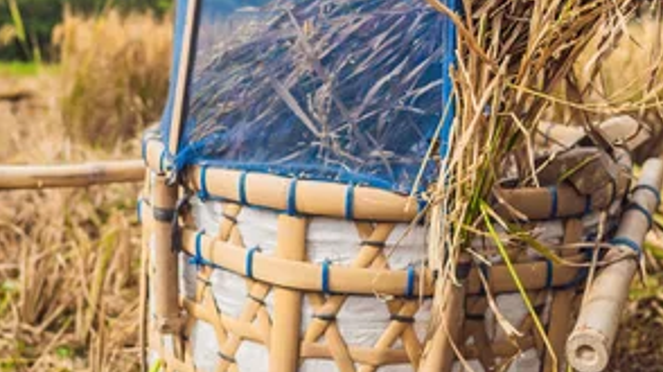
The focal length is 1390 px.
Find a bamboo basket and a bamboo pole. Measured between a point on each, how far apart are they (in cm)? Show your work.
Bamboo basket: pixel (370, 323), depth ~ 208.3 cm
Bamboo pole: pixel (285, 361), depth ~ 208.6 cm
Offset across the image ~ 14.1 cm
Depth offset = 208.6 - 208.3 = 0.3 cm
Straight-line distance = sqrt(offset across the image**2 + depth offset**2) = sqrt(14.1**2 + 0.3**2) = 14.1 cm
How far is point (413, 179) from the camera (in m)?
2.06
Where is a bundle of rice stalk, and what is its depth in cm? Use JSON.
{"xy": [510, 19], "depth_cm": 204.4}
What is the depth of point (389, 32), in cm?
210.4
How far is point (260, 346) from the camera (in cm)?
213.2
